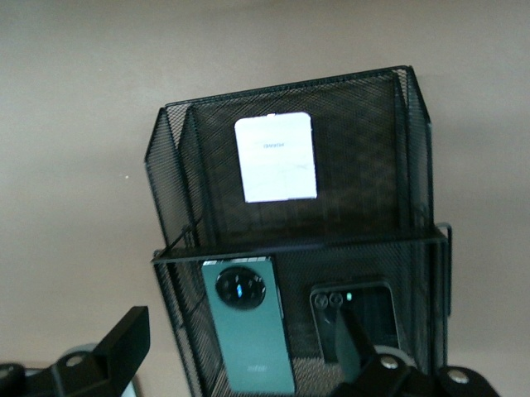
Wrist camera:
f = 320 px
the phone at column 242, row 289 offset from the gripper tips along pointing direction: 13.5 cm
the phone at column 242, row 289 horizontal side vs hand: left
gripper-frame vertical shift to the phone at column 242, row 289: 4.1 cm down
